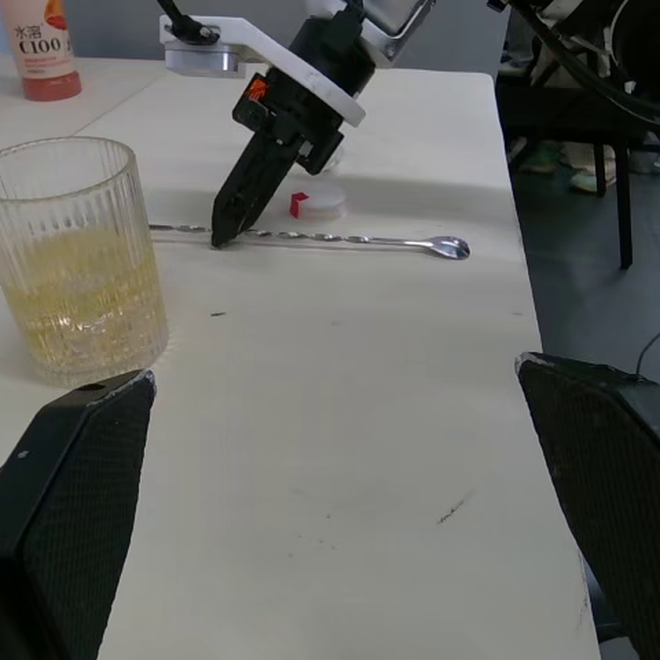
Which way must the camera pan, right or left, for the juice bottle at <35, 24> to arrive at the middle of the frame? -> Left.
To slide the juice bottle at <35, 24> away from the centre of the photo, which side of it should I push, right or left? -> Right.
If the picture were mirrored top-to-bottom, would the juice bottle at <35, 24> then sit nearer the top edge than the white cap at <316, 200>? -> No.
